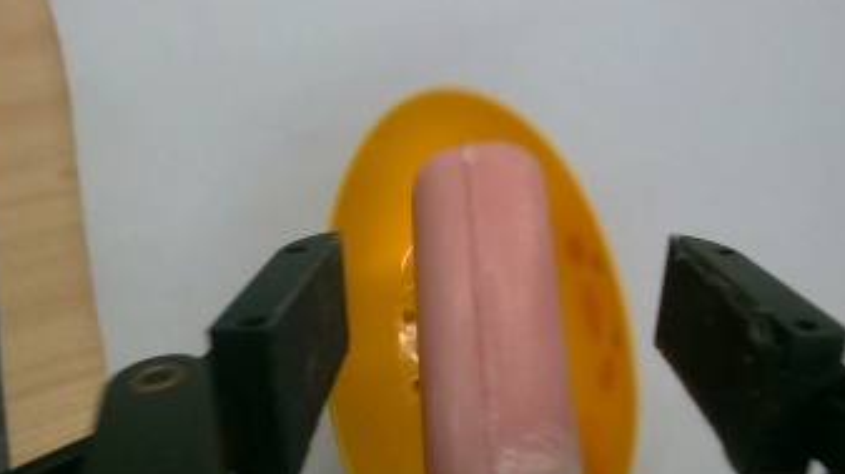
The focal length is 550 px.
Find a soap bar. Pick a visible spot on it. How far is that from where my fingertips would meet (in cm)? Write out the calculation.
Where the fingertips would meet: pixel (493, 262), depth ≈ 10.8 cm
Soap bar: pixel (502, 465), depth ≈ 9.4 cm
Ahead = object depth - fingertip depth = 9.4 - 10.8 = -1.4 cm
Right of the fingertips ≈ 0.1 cm
Down from the fingertips ≈ 3.6 cm
Straight-line distance = √(ahead² + right² + down²) = √((-1.4)² + 0.1² + 3.6²) = 3.9 cm
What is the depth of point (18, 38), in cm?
21.6
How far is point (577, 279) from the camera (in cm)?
14.7
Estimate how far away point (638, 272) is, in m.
0.195
